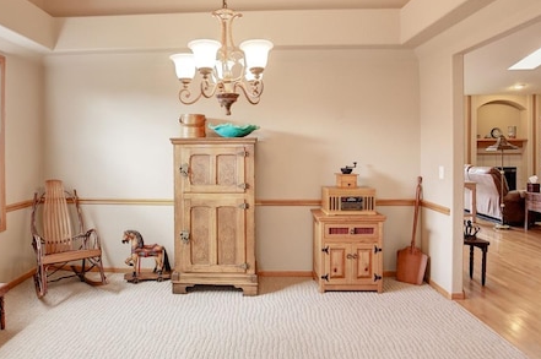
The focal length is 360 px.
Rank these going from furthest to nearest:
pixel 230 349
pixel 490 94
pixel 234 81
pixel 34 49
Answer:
pixel 490 94 > pixel 34 49 > pixel 230 349 > pixel 234 81

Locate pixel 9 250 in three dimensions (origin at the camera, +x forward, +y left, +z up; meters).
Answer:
(3.54, 2.72, -0.75)

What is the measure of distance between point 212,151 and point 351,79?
1782 mm

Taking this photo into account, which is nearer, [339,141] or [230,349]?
[230,349]

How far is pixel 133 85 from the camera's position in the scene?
3939 mm

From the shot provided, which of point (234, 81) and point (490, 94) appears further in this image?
point (490, 94)

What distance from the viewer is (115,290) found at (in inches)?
143

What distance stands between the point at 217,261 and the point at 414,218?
2194mm

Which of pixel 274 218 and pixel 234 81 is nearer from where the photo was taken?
pixel 234 81

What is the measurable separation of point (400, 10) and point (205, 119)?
2.29 metres

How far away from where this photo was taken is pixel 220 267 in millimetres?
3674

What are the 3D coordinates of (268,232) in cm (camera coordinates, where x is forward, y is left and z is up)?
(420, 5, -59)

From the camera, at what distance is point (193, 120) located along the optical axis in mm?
3739

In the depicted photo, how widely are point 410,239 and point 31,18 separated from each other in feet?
15.1

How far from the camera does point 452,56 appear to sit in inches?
141

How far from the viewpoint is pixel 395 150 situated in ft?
14.0

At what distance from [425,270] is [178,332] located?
8.71ft

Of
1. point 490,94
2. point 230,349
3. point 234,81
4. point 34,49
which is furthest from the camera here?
point 490,94

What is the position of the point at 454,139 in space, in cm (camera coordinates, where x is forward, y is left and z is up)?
(367, -170, 39)

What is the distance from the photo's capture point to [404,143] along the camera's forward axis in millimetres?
4268

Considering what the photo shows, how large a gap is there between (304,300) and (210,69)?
243 centimetres

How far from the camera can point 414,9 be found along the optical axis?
138 inches

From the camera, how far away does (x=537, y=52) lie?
21.1 feet
